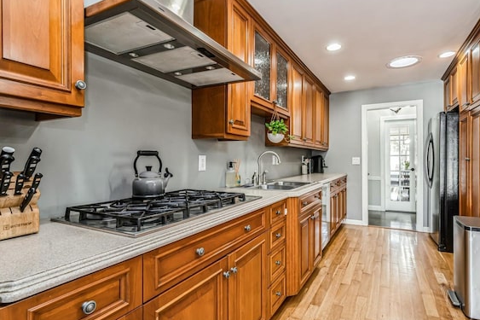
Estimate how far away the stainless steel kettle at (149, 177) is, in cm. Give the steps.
Opposite edges: (152, 150), (152, 197)
Real size ~ 25.0 cm
Size in pixels = 197 - 150 = 47 px
Focal length ~ 270 px
Distance = focal length * real size / size in pixels = 270 * 25.0 / 47 = 143.6 cm
